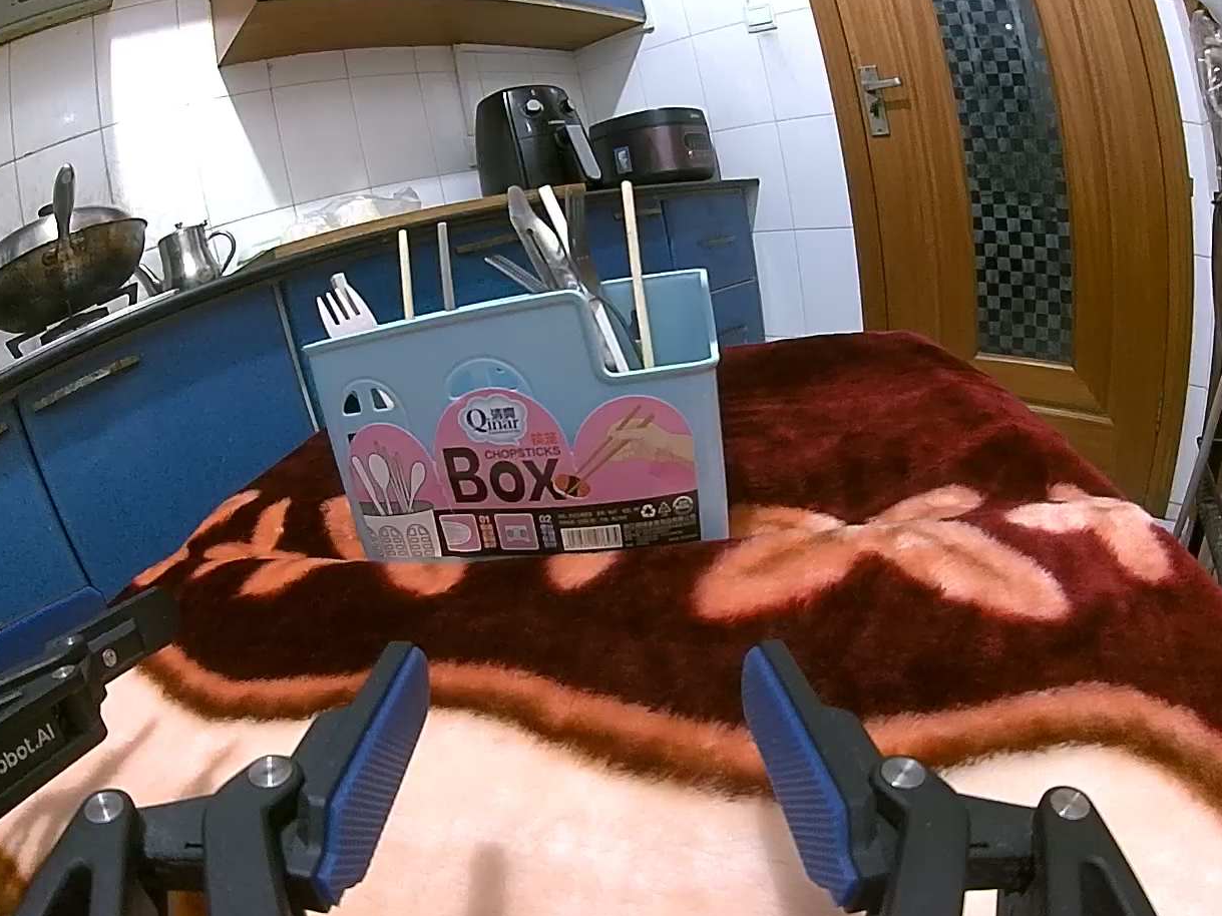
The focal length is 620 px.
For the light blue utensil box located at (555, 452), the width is 11 cm.
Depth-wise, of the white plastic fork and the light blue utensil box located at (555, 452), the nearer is the light blue utensil box.
